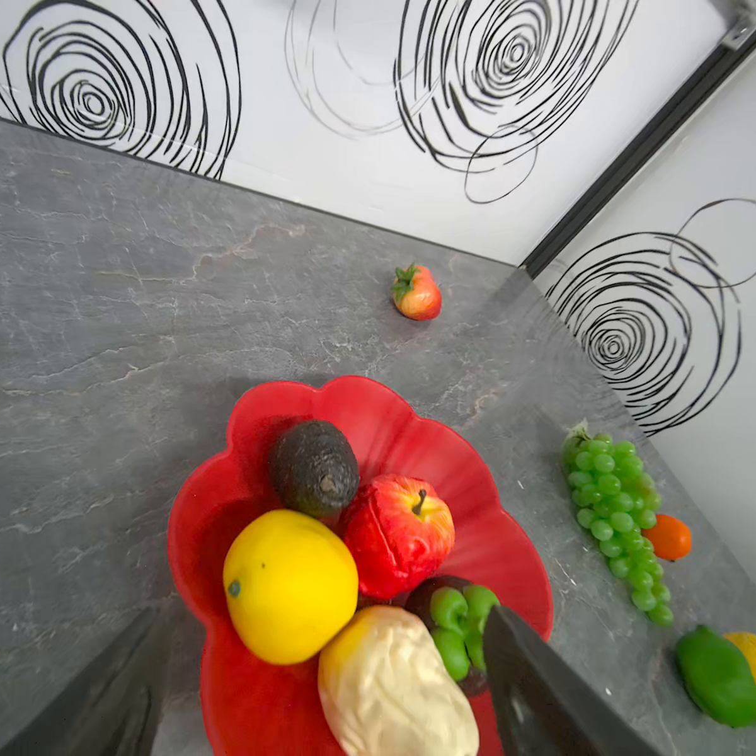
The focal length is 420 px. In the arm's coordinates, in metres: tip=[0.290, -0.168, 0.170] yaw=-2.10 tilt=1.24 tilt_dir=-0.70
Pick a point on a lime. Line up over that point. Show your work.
Lime: at (716, 678)
Where the gripper would land: (199, 704)
Gap right in the picture ≈ 0.423 m
Gap up in the picture ≈ 0.035 m
Picture right, in the arm's axes = (cos(yaw), sin(yaw)) = (cos(-2.10), sin(-2.10)) = (-0.505, -0.863)
Picture up, in the arm's axes = (-sin(yaw), cos(yaw)) = (0.863, -0.505)
Move = gap right × picture right + gap up × picture up = 0.423 × (-0.505, -0.863) + 0.035 × (0.863, -0.505) = (-0.183, -0.383) m
Target = tip + move = (0.290, -0.168) + (-0.183, -0.383) = (0.107, -0.551) m
Distance to move = √((-0.183)² + (-0.383)²) = 0.424 m
Lined up to begin with (within 0.02 m)? 0.424 ≥ 0.02, so no
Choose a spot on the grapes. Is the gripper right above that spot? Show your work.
Grapes: at (617, 520)
Where the gripper would land: (199, 704)
Gap right in the picture ≈ 0.375 m
Gap up in the picture ≈ 0.152 m
Picture right, in the arm's axes = (cos(yaw), sin(yaw)) = (cos(-2.10), sin(-2.10)) = (-0.505, -0.863)
Picture up, in the arm's axes = (-sin(yaw), cos(yaw)) = (0.863, -0.505)
Move = gap right × picture right + gap up × picture up = 0.375 × (-0.505, -0.863) + 0.152 × (0.863, -0.505) = (-0.058, -0.400) m
Target = tip + move = (0.290, -0.168) + (-0.058, -0.400) = (0.232, -0.568) m
Distance to move = √((-0.058)² + (-0.400)²) = 0.404 m
Lined up (within 0.02 m)? 0.404 ≥ 0.02, so no
